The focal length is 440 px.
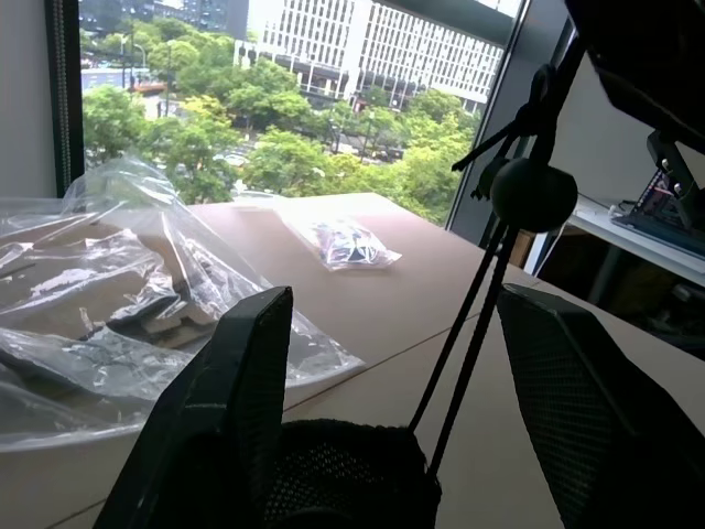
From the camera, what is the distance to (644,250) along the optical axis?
3.619 feet

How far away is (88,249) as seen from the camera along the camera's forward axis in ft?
1.152

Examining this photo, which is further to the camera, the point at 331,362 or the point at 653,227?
the point at 653,227

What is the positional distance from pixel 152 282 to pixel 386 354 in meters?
0.201

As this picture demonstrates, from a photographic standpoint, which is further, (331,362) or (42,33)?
(42,33)

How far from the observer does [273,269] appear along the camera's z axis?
47.9cm

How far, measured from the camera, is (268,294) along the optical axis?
0.325 feet

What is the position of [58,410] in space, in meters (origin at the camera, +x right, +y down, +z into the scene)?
(-0.162, 0.079, 0.236)

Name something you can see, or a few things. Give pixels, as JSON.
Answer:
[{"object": "clear plastic bag", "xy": [121, 320]}]

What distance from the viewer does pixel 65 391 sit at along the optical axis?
0.247 metres

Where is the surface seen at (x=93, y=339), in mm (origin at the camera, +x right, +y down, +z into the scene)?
(-165, 46, 273)

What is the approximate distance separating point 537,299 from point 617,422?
1.40 inches

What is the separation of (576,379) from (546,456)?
19 mm

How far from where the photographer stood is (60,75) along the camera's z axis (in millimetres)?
564

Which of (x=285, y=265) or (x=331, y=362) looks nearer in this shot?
(x=331, y=362)

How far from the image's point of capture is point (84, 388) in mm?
252

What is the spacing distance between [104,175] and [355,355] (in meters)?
0.292

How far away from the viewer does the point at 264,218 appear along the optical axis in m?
0.612
